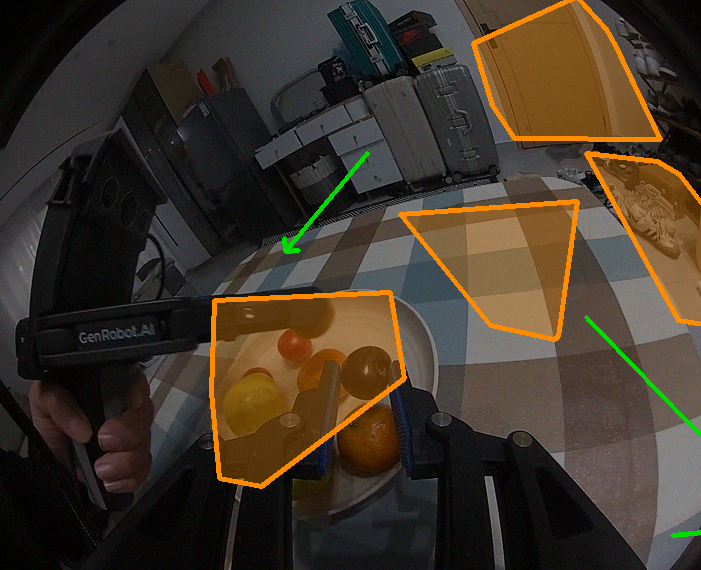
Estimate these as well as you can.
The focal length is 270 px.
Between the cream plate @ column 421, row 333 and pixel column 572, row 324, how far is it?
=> ~12.5 cm
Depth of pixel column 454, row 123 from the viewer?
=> 138.9 cm, roughly.
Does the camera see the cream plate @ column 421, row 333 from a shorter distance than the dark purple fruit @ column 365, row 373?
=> no
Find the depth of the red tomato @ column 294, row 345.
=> Roughly 24.3 cm.
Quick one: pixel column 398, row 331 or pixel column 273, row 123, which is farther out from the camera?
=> Pixel column 273, row 123 lies farther out.
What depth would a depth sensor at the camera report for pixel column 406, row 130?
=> Depth: 152.8 cm.
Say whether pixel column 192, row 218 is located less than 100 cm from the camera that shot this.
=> no
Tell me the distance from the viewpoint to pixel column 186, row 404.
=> Estimated at 29.7 cm.
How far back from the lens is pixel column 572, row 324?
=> About 16.3 cm.
